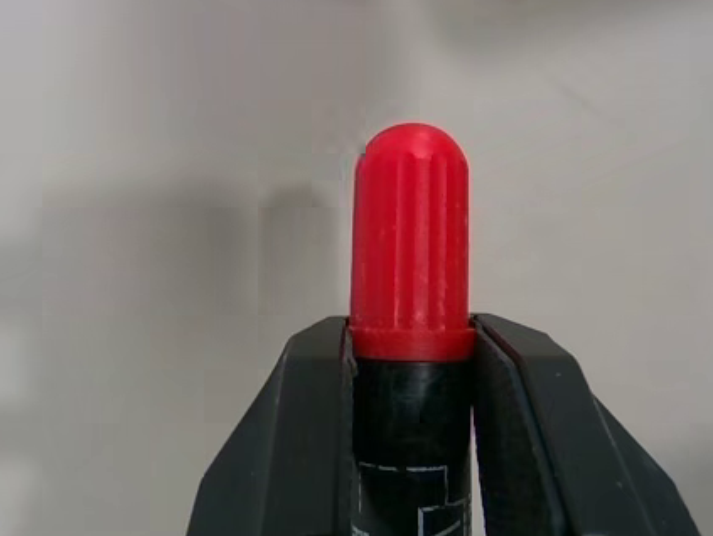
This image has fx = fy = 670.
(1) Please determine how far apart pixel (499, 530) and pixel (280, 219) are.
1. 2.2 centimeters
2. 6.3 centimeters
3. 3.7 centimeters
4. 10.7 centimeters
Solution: 4
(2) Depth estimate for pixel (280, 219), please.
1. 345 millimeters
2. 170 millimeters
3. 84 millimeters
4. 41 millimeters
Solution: 2
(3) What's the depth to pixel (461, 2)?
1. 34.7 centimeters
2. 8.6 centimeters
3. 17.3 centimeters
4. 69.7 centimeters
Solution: 3
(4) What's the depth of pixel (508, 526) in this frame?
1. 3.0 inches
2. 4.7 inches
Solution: 1
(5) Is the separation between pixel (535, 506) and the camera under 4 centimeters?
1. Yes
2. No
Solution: 2
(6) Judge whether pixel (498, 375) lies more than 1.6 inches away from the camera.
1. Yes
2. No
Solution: 1
